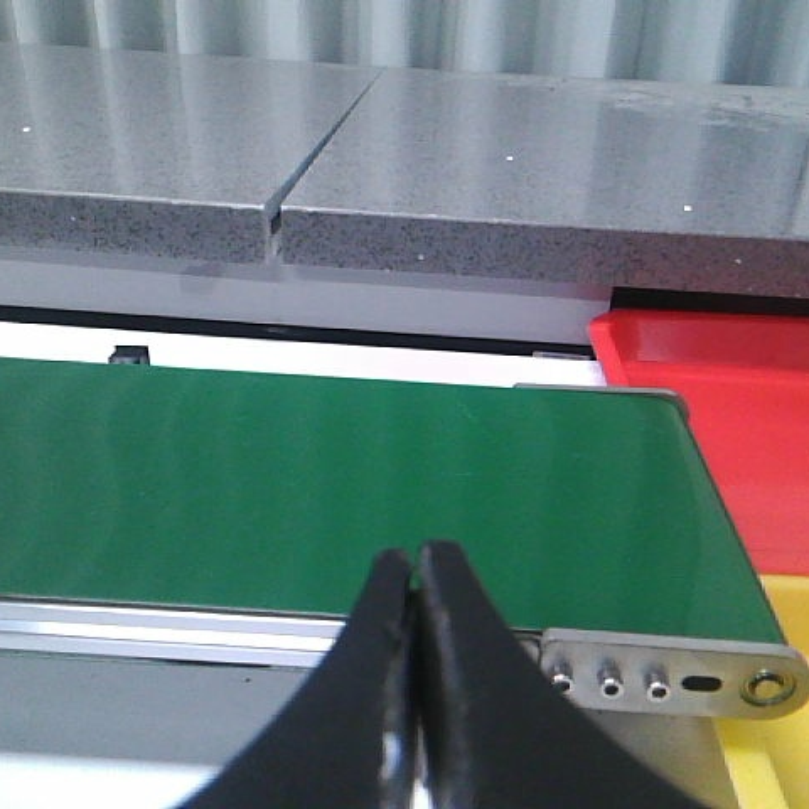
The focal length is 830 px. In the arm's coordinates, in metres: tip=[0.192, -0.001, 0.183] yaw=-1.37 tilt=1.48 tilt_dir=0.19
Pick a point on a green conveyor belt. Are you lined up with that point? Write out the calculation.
Green conveyor belt: at (139, 484)
Spot straight below the gripper: below the image
Offset right in the image ≈ -0.099 m
Offset up in the image ≈ 0.167 m
Image right, in the arm's axes = (cos(yaw), sin(yaw)) = (cos(-1.37), sin(-1.37)) = (0.199, -0.980)
Image up, in the arm's axes = (-sin(yaw), cos(yaw)) = (0.980, 0.199)
Move = offset right × image right + offset up × image up = -0.099 × (0.199, -0.980) + 0.167 × (0.980, 0.199) = (0.144, 0.130) m
New position = tip + move = (0.192, -0.001) + (0.144, 0.130) = (0.336, 0.129) m
Length of the move = √(0.144² + 0.130²) = 0.194 m
Lined up (within 0.02 m)? 0.194 ≥ 0.02, so no
